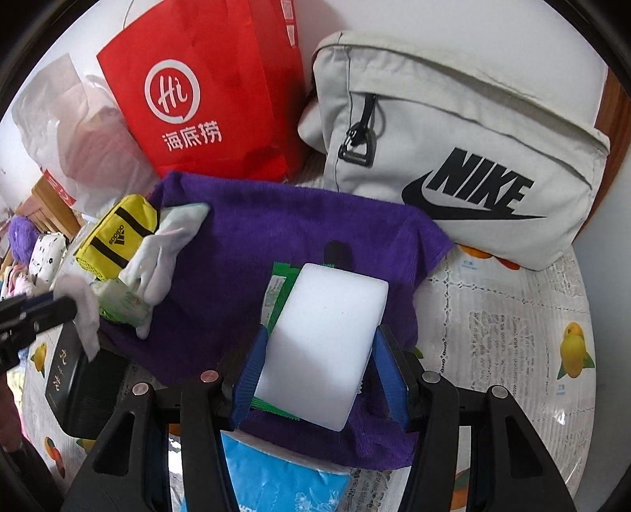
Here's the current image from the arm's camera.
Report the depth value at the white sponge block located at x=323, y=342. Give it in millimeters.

112 millimeters

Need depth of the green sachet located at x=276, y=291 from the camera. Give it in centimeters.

19.6 centimeters

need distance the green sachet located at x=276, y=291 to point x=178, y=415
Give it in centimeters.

13.9 centimeters

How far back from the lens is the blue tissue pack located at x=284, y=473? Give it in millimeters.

90 millimeters

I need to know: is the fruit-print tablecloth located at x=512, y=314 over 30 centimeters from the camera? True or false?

false

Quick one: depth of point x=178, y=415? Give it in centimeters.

6.1 centimeters

